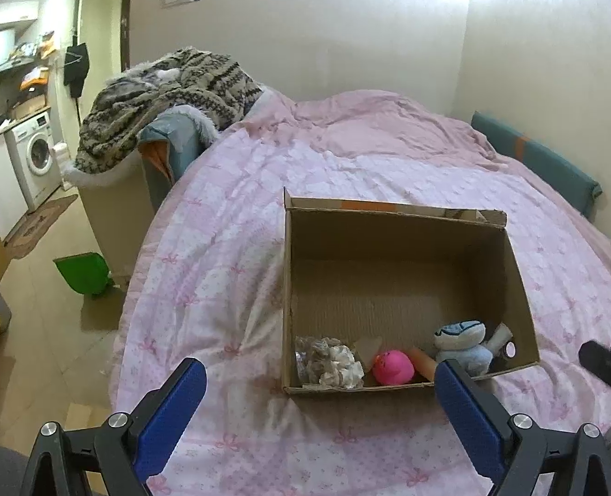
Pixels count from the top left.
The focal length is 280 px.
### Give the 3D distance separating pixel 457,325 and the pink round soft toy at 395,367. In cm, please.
8.5 cm

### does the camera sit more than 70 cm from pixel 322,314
Nope.

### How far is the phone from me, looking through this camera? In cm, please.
I can't see the phone here.

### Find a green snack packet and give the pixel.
I don't see a green snack packet.

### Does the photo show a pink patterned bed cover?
Yep.

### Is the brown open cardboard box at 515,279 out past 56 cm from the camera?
Nope.

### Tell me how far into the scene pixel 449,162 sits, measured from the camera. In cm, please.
Pixel 449,162 sits about 103.8 cm away.

